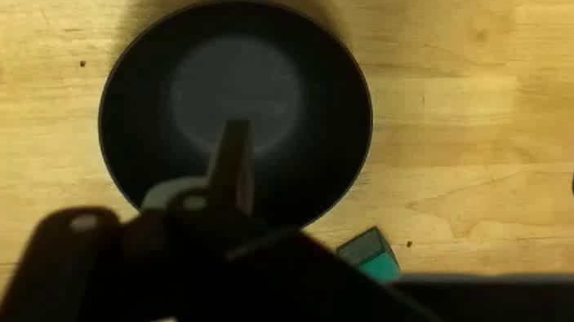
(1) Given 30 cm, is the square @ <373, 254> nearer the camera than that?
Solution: no
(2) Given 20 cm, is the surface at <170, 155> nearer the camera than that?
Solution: no
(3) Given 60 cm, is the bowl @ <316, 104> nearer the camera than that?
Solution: yes
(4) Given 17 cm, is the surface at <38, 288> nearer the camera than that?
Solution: yes
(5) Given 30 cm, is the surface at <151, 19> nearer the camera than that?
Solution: no
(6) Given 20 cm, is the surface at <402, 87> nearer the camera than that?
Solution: no
